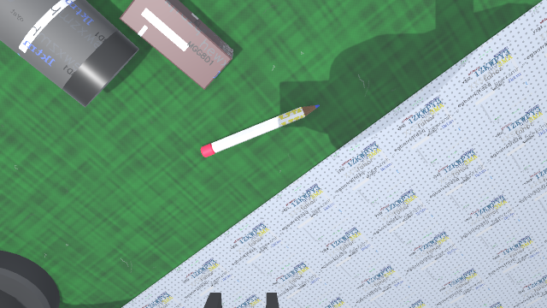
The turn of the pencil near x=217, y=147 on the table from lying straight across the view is 22 deg.
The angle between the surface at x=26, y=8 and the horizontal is 19 deg.
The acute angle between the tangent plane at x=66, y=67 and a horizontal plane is 7 deg.
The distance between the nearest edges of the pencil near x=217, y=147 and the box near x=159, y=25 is 4 cm.
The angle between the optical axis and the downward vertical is 26 deg.
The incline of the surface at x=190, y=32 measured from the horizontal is 0 deg.
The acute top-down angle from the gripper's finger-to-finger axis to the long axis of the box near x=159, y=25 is 44 deg.
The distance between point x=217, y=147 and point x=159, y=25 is 9 cm.
